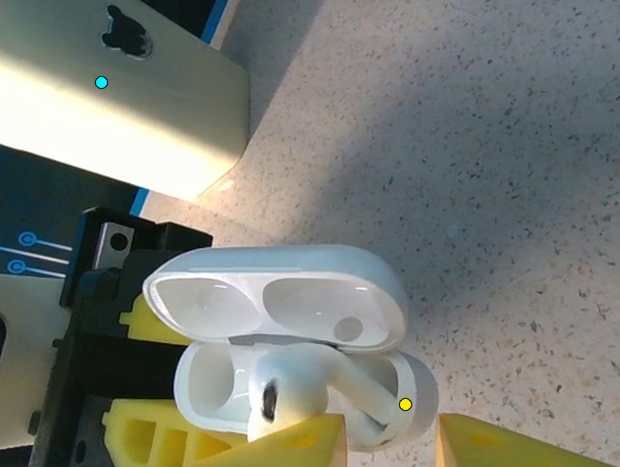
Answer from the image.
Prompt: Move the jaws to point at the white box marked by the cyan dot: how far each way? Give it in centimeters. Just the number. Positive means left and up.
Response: +21.5, +2.3

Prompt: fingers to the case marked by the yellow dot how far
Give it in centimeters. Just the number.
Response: 1.0

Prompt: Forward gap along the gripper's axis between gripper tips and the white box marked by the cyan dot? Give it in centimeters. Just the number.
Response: 32.1

